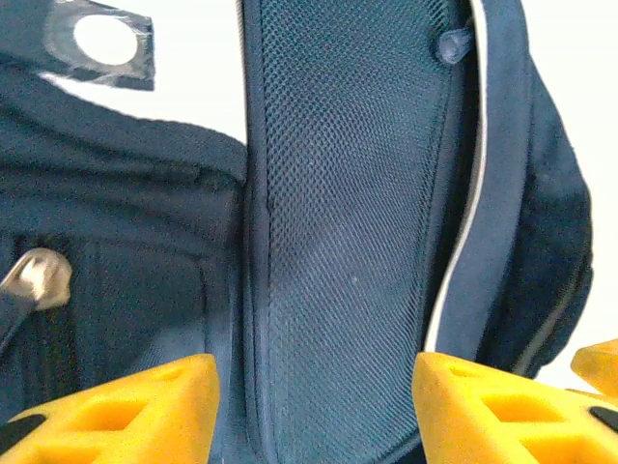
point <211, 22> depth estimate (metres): 0.118
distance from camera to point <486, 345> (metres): 0.235
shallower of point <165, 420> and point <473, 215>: point <165, 420>
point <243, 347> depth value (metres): 0.131
